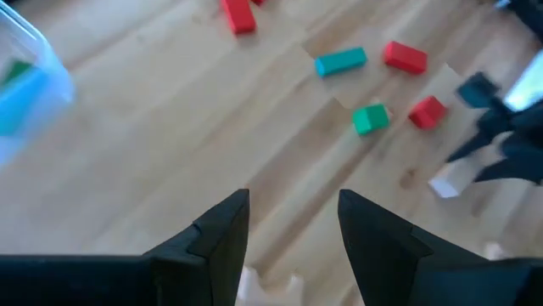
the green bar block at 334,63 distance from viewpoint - 37cm
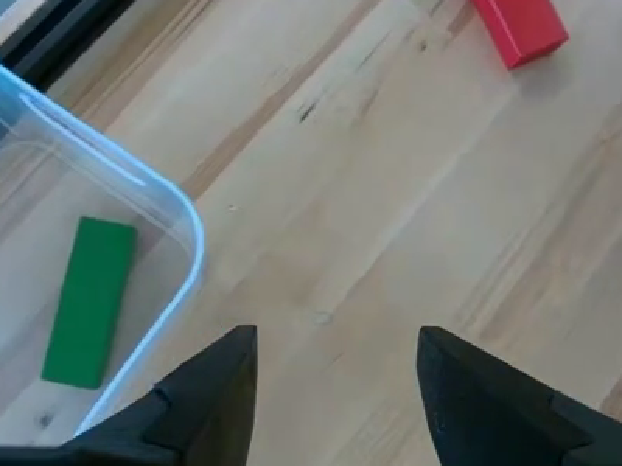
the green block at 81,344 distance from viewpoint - 23cm
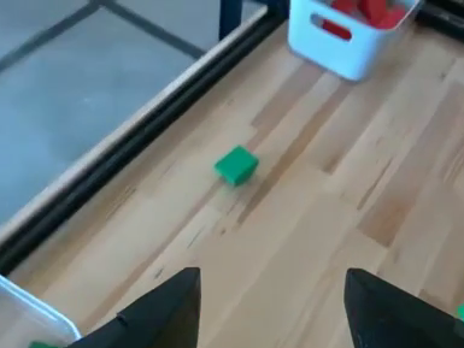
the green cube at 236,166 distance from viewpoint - 41cm
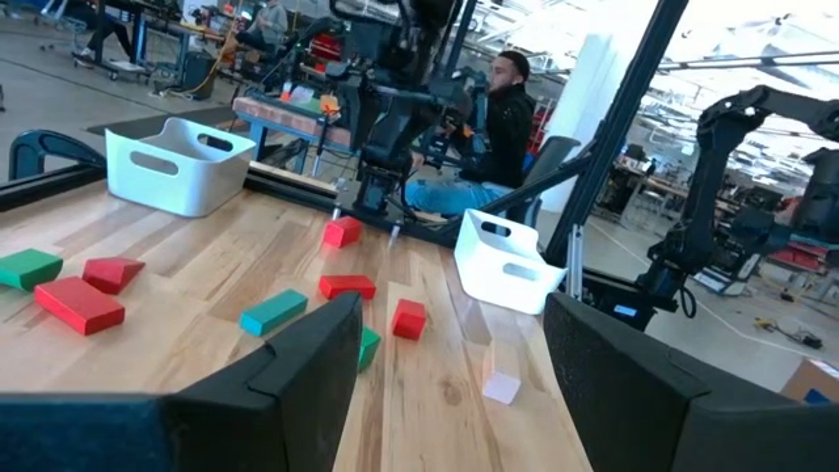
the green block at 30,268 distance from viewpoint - 34cm
